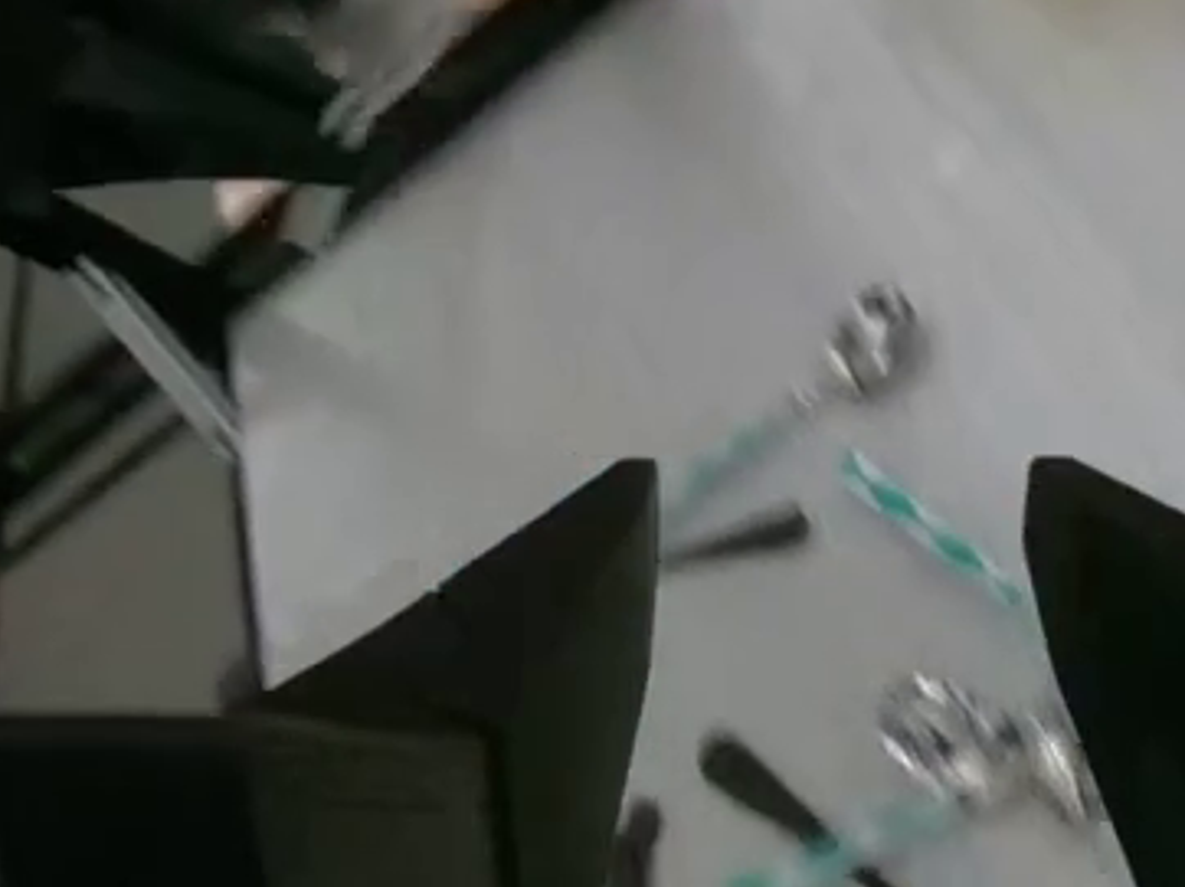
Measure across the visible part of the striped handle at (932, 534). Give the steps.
True size ≈ 9.6 cm
Endpoints: (842, 462), (1026, 610)
Apparent size = √((1026 − 842)² + (610 − 462)²) = 236 px
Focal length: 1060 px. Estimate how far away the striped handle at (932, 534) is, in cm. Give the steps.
Distance from the camera = focal length × true size ÷ apparent size = 1060 × 9.6 ÷ 236 = 43.1 cm
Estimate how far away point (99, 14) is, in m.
0.212
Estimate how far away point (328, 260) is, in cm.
71.5
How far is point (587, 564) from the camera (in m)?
0.079
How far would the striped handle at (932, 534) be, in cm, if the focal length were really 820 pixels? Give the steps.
Distance from the camera = focal length × true size ÷ apparent size = 820 × 9.6 ÷ 236 = 33.4 cm
